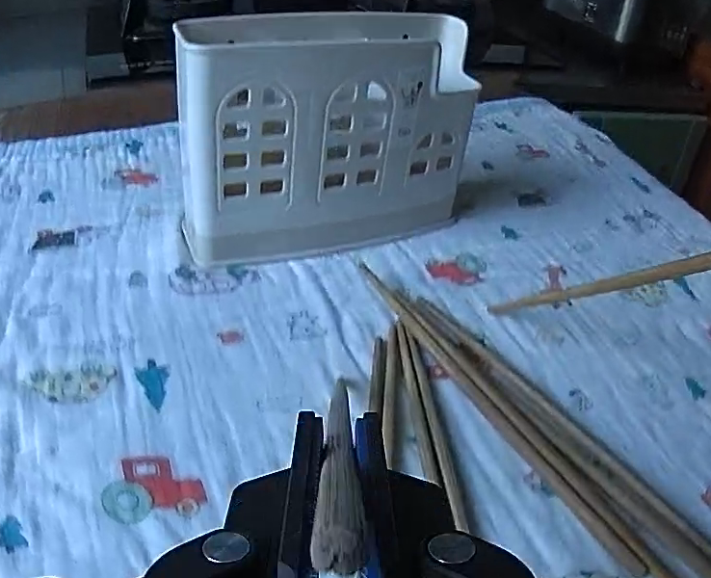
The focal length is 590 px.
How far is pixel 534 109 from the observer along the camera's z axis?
0.664 m

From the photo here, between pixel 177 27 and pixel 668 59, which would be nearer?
pixel 177 27

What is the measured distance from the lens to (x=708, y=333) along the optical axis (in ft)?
1.202

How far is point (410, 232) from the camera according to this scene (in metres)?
0.414

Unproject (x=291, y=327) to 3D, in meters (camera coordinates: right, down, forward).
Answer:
(-0.035, 0.021, 0.327)

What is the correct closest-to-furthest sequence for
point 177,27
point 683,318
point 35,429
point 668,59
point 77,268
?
1. point 35,429
2. point 177,27
3. point 77,268
4. point 683,318
5. point 668,59

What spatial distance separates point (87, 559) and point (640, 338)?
337mm

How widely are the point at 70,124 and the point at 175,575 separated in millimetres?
550

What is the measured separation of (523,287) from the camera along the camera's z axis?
1.242 feet

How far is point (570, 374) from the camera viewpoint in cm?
32.2

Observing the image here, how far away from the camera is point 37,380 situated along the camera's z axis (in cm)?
27.2

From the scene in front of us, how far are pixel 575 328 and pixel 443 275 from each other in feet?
0.300

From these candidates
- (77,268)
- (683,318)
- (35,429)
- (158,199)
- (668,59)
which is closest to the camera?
(35,429)

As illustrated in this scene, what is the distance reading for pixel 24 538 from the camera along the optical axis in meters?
0.206

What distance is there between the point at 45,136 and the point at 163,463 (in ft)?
1.260

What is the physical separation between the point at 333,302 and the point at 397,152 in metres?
0.102

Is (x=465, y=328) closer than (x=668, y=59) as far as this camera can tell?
Yes

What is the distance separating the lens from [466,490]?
257mm

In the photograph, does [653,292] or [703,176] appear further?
[703,176]

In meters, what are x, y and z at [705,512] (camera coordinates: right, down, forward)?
(0.180, 0.115, 0.252)

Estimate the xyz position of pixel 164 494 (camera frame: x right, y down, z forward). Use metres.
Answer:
(-0.082, 0.089, 0.237)

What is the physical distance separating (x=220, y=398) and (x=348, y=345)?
7.7 cm

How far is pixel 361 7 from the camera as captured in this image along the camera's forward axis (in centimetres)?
100.2
